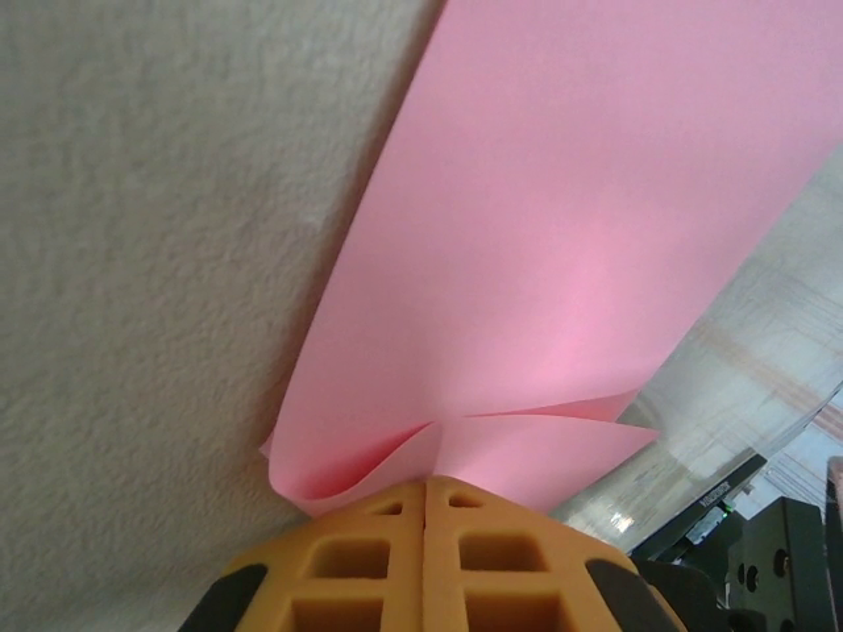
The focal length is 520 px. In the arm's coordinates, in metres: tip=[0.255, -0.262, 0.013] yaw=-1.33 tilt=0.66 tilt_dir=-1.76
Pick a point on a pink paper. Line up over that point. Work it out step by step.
Pink paper: at (589, 158)
Going straight down, the gripper lands at: (416, 495)
Offset right in the picture: about 0.027 m
Offset up in the picture: about 0.058 m
Picture right, in the arm's axes = (cos(yaw), sin(yaw)) = (cos(-1.33), sin(-1.33)) = (0.238, -0.971)
Picture up, in the arm's axes = (-sin(yaw), cos(yaw)) = (0.971, 0.238)
Move = offset right * picture right + offset up * picture up = 0.027 * (0.238, -0.971) + 0.058 * (0.971, 0.238) = (0.063, -0.012) m
Goal = tip + move = (0.255, -0.262) + (0.063, -0.012) = (0.318, -0.274) m
Distance to move = sqrt(0.063^2 + (-0.012)^2) = 0.064 m
Lined up before the move (within 0.02 m)? 0.064 >= 0.02, so no
